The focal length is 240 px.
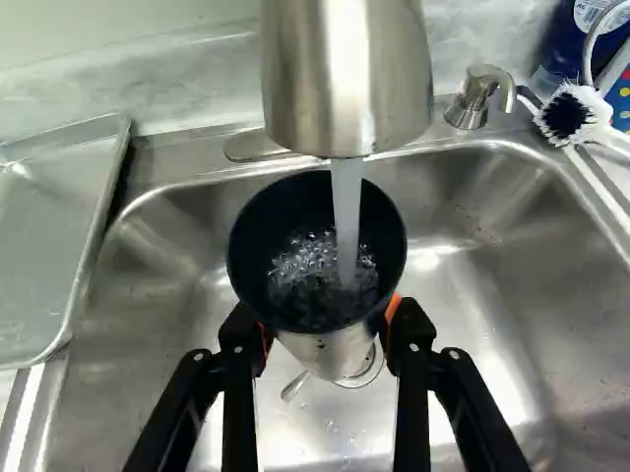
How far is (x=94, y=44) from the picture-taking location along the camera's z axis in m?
0.273

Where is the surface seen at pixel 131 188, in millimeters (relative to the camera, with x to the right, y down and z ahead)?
(-239, -70, 286)

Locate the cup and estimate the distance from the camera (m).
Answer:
[281, 216], 0.129 m

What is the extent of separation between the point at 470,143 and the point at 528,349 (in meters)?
0.289

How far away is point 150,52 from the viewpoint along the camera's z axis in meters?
0.276

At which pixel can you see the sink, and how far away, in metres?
(481, 256), 0.360 metres

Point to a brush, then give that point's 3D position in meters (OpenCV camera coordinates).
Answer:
(571, 113), at (0.269, -0.143, 0.245)

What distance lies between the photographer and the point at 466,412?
0.315 feet

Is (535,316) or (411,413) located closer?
(411,413)

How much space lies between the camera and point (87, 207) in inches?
10.65

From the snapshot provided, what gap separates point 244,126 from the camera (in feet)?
1.073

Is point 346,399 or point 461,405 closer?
point 461,405

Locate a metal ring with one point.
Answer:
[366, 371]

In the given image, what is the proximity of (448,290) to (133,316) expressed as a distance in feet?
1.438

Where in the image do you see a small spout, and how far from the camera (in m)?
(477,93), 0.271 m

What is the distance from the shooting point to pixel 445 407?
0.114 metres

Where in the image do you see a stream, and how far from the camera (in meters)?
[346,216], 0.102 meters

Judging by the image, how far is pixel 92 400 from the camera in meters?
0.197

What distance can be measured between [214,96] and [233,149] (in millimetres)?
91

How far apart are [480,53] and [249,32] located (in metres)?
0.306

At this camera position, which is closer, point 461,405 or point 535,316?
point 461,405

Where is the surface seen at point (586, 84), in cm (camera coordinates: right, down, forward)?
(30.0, -18.4, 25.2)

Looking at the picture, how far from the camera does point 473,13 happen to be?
27.8cm
